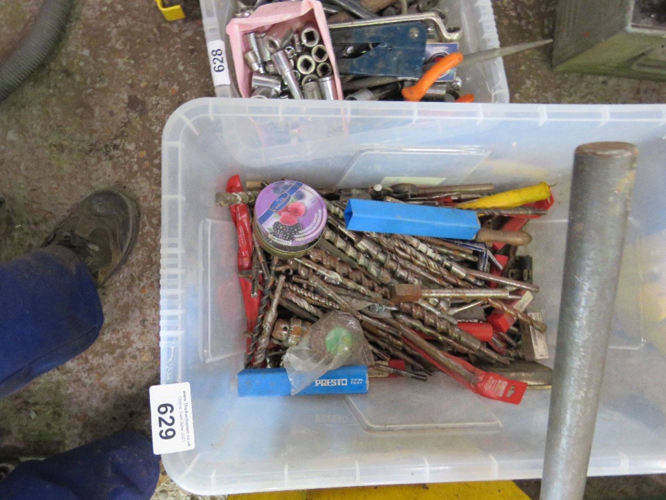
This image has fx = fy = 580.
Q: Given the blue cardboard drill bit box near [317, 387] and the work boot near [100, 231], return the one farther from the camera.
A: It's the work boot.
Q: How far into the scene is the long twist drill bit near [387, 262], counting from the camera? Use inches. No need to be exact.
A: Approximately 30 inches.
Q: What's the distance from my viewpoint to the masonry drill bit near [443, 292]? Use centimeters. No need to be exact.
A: Close to 77 centimeters.
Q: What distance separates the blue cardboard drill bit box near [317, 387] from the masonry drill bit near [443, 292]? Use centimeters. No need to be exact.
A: About 20 centimeters, straight-line.
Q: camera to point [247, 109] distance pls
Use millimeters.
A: 652 millimeters, roughly.
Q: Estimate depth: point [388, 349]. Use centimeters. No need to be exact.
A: I'd estimate 80 centimeters.
